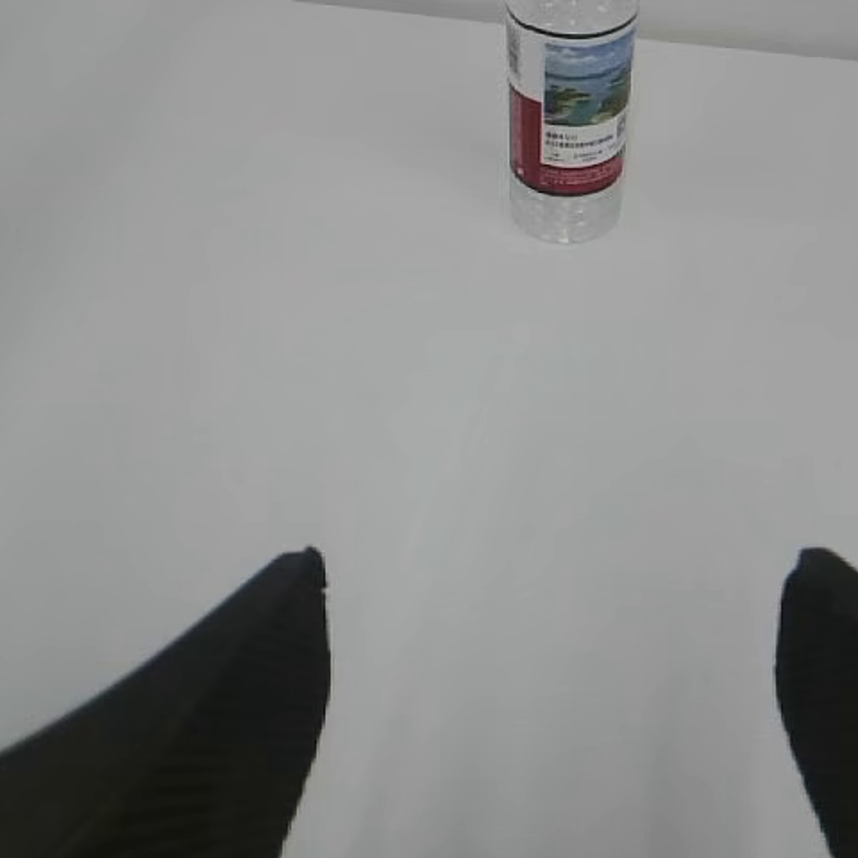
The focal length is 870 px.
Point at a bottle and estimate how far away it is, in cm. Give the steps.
Pixel: (567, 45)
Edge pixels: (510, 121), (626, 121)
Span in the image = 626 - 510 = 116 px
Actual span ≈ 5.8 cm
Distance = focal length × actual span / span in the image = 870 × 5.8 / 116 = 43.5 cm
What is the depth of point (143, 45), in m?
0.598
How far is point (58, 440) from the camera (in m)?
0.399
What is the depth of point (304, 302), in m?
0.457
